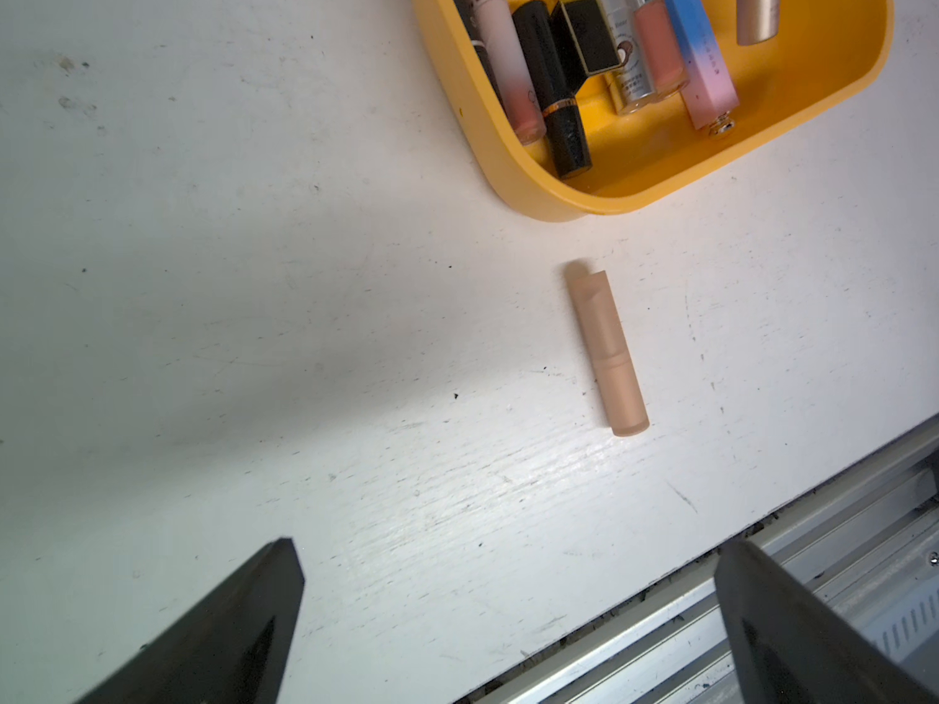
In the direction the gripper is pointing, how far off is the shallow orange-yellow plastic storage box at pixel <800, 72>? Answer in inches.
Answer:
9.8
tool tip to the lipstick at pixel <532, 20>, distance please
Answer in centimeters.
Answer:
22.3
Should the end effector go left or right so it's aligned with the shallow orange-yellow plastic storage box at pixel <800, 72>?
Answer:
right
